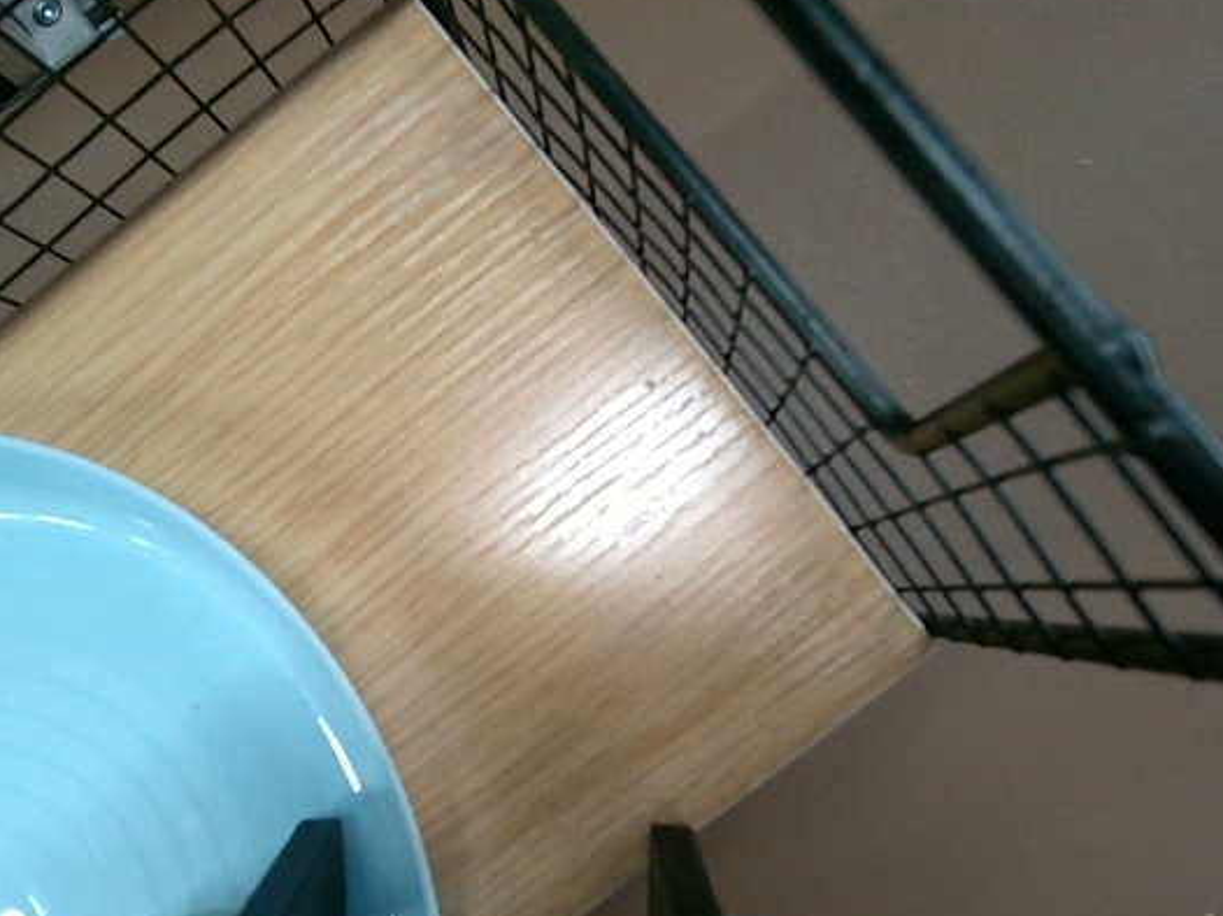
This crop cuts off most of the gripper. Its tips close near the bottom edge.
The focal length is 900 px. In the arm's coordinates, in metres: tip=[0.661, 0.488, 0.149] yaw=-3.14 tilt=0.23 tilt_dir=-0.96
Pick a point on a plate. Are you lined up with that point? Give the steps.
Plate: pixel (80, 721)
Spot straight below the gripper: (500, 872)
Offset right in the picture ~ -0.074 m
Offset up in the picture ~ 0.028 m
Picture right, in the arm's axes = (cos(yaw), sin(yaw)) = (cos(-3.14), sin(-3.14)) = (-1.000, -0.002)
Picture up, in the arm's axes = (-sin(yaw), cos(yaw)) = (0.002, -1.000)
Move = offset right * picture right + offset up * picture up = -0.074 * (-1.000, -0.002) + 0.028 * (0.002, -1.000) = (0.074, -0.028) m
Target = tip + move = (0.661, 0.488) + (0.074, -0.028) = (0.735, 0.460) m
Distance to move = sqrt(0.074**2 + (-0.028)**2) = 0.079 m
Lined up (within 0.02 m)? 0.079 >= 0.02, so no
